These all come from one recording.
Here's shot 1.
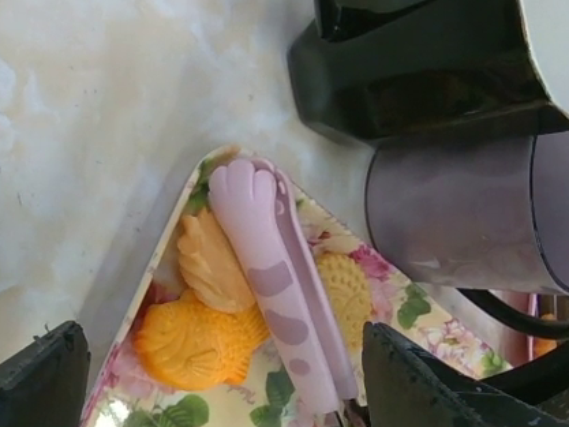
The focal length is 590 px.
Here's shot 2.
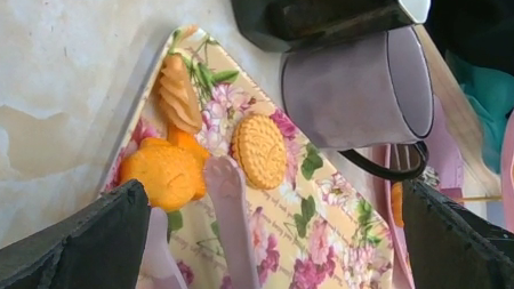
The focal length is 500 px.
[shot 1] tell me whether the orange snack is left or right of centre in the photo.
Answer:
Left.
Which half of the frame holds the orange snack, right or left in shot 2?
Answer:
Left.
